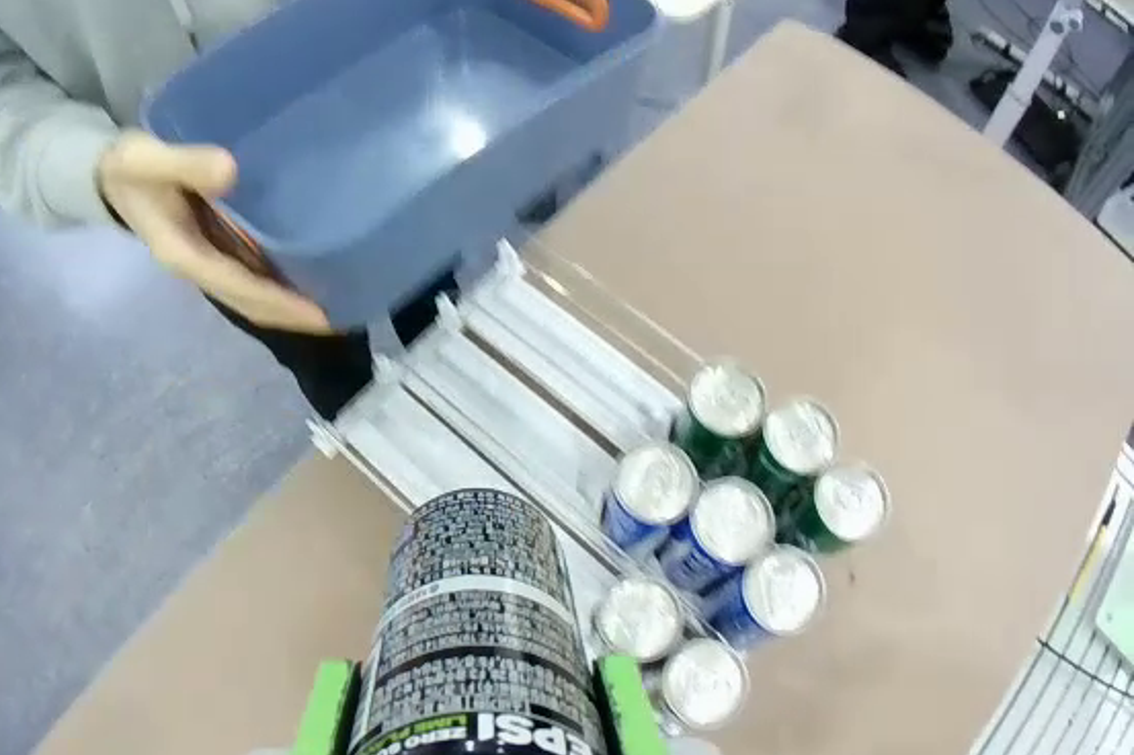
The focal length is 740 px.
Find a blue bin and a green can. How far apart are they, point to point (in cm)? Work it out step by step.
Blue bin: pixel (407, 105), depth ≈ 46.9 cm
Green can: pixel (720, 417), depth ≈ 44.8 cm
Difference in the image plane ≈ 29.7 cm
Depth difference = 46.9 − 44.8 = 2.1 cm
Straight-line distance = √(difference in the image plane² + depth difference²) = √(29.7² + 2.1²) = 29.8 cm
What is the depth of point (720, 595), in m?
0.475
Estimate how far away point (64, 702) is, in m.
1.430
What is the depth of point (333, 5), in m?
0.422
